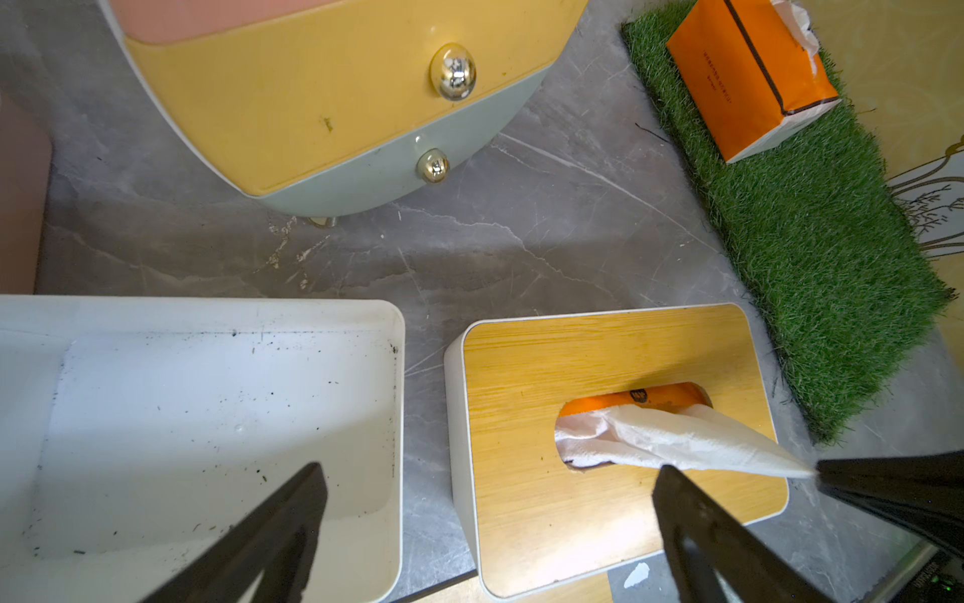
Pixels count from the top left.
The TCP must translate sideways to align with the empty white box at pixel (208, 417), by 0.183 m left.
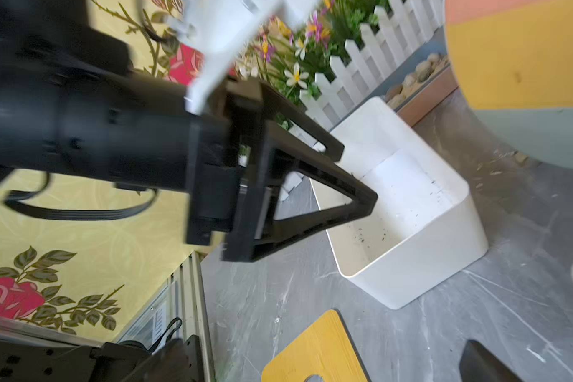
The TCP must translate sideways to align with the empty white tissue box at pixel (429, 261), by 0.100 m right.
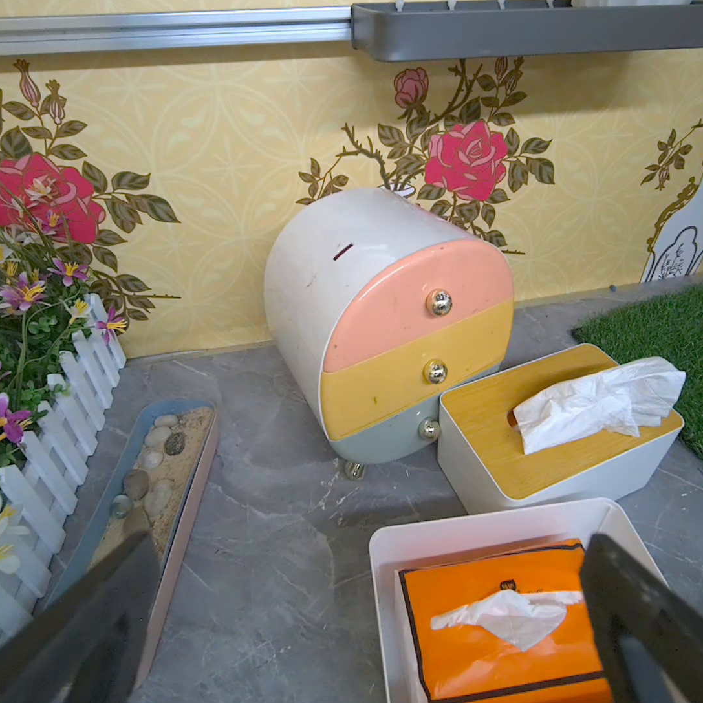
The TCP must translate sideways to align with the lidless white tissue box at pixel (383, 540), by 0.017 m right.
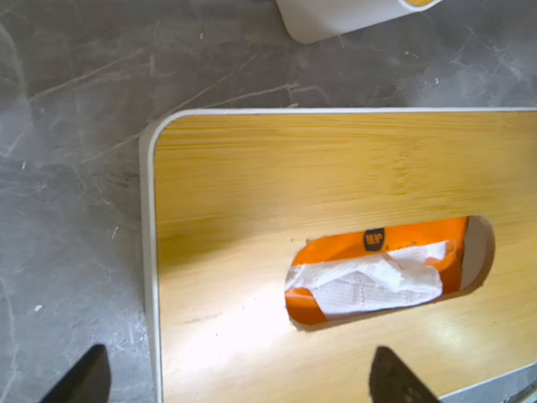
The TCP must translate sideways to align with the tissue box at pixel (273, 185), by 0.014 m right.
